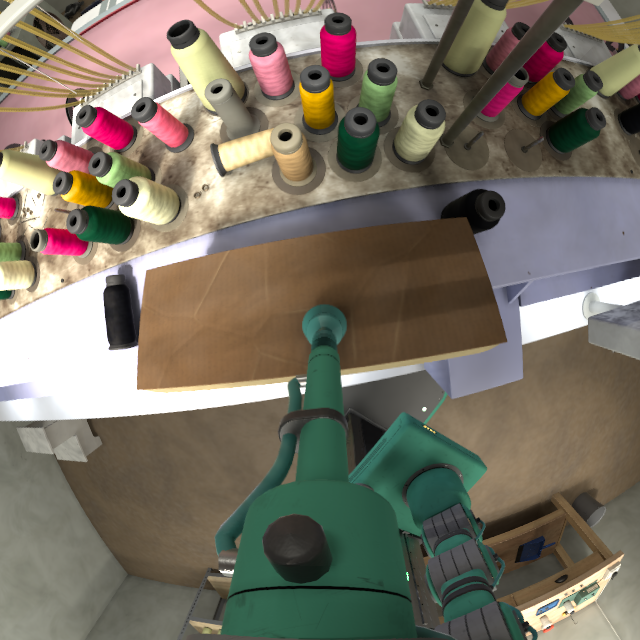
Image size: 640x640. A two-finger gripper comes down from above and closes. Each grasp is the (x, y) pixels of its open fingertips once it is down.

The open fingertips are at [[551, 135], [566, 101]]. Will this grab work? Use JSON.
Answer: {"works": false, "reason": "misses"}

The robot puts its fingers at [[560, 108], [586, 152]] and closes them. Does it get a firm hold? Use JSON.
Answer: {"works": false, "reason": "misses"}

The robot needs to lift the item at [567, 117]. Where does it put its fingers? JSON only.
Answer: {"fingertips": [[570, 103], [596, 146]]}

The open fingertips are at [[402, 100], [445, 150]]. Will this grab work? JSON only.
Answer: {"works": true}

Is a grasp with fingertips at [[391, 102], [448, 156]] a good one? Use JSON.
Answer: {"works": true}

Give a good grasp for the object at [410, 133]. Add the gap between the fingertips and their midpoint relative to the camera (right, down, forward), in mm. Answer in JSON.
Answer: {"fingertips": [[394, 99], [452, 153]], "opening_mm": 89, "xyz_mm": [114, -215, 286]}

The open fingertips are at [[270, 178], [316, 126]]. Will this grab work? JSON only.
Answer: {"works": true}

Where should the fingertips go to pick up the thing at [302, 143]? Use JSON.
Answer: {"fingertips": [[257, 144], [326, 153]]}

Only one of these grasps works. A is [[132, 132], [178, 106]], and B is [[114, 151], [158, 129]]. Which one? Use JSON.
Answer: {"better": "A", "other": "slips"}

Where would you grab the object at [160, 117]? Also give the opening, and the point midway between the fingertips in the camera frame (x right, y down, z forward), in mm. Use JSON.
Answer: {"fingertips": [[134, 136], [174, 98]], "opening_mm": 70, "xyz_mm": [-209, -255, 297]}

